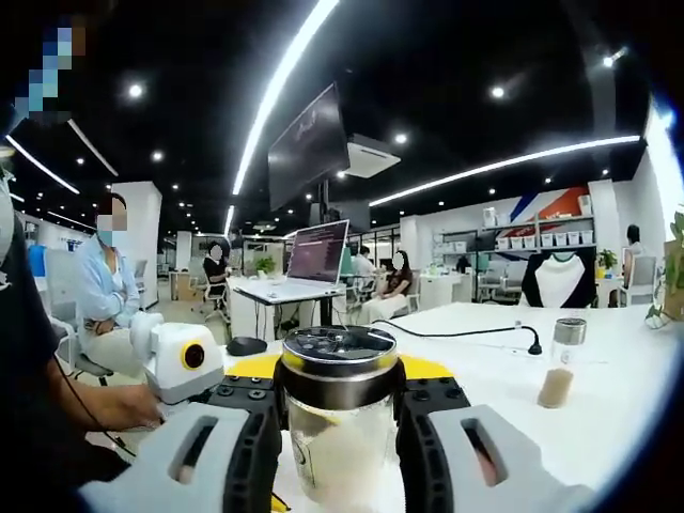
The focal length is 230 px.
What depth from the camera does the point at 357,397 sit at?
0.236ft

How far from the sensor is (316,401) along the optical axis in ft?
0.233

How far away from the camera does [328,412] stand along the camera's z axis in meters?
0.070

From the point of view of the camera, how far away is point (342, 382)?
0.234 ft

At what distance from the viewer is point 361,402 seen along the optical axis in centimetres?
7.2

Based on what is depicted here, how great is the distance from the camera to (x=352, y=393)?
7.1 centimetres

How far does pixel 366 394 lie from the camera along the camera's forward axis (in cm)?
7.3

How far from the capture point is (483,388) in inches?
8.43
